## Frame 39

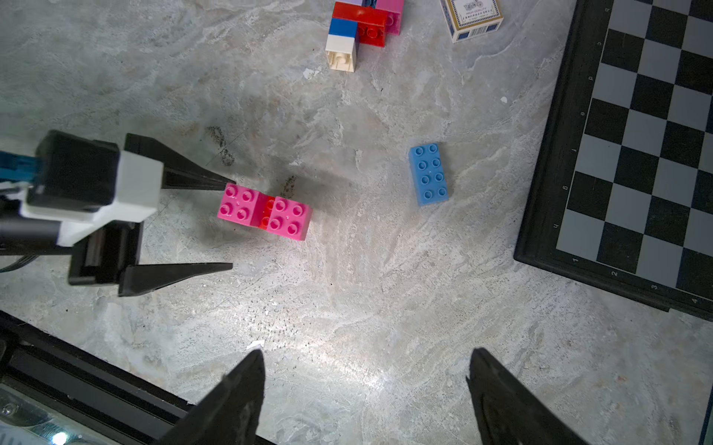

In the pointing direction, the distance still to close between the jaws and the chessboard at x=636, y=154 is 8.1 inches.
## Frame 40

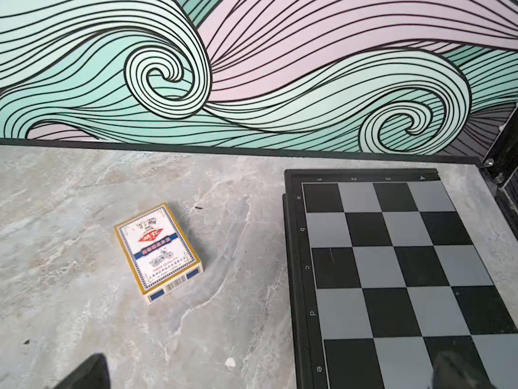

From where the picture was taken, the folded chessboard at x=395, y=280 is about 11.5 inches away.
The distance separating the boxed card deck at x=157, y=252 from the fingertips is 9.9 inches.
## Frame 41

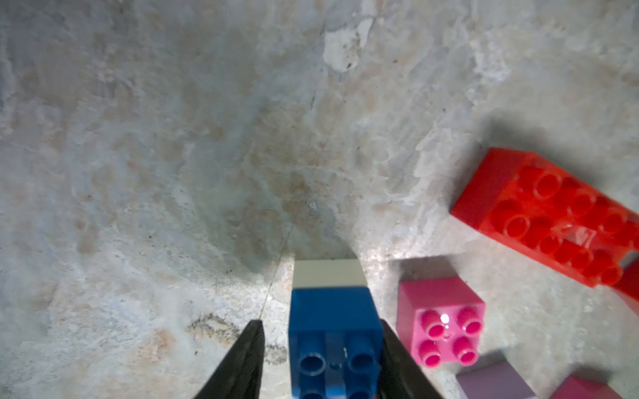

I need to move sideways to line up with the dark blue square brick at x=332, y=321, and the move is 0.2 inches right.
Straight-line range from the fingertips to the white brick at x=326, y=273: 0.9 inches.
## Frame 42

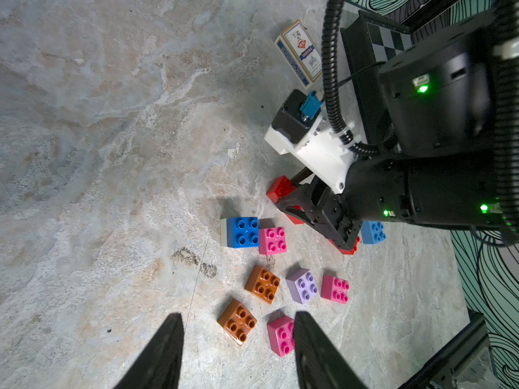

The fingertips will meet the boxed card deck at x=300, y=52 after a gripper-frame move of 4.3 inches right, 5.0 inches up and 14.6 inches forward.
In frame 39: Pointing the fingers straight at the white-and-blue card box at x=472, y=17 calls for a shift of 5.1 inches right and 6.2 inches up.
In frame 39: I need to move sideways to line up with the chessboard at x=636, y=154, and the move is 11.4 inches right.
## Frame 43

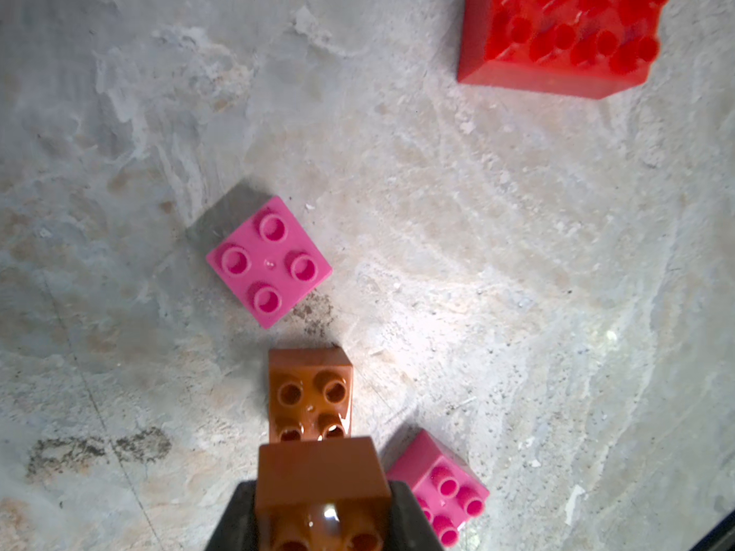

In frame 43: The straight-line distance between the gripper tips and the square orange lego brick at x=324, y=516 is 0.6 inches.
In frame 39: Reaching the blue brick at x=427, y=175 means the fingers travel 2.8 inches right, 0.1 inches up and 8.3 inches forward.
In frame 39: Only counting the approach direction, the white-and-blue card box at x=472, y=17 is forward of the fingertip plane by 12.3 inches.
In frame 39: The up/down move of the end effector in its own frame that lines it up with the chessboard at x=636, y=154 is 1.1 inches up.
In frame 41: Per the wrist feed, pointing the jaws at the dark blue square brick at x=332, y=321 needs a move up.
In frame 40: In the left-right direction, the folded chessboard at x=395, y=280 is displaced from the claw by 4.5 inches right.
